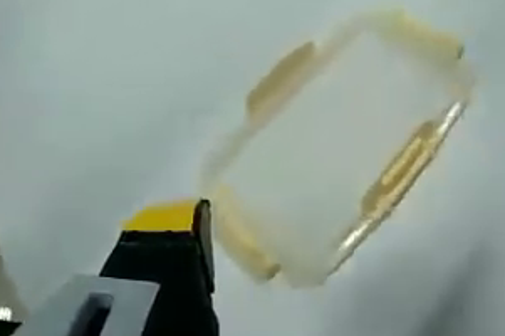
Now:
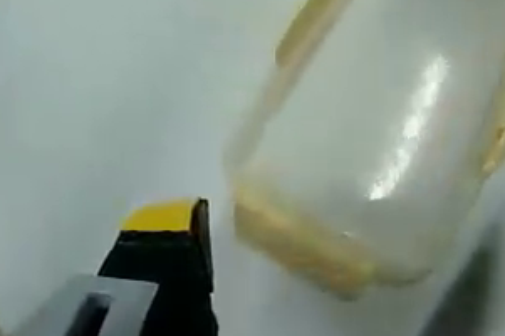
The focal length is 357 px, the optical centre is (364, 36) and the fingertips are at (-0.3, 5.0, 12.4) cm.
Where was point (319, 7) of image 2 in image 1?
[283, 76]
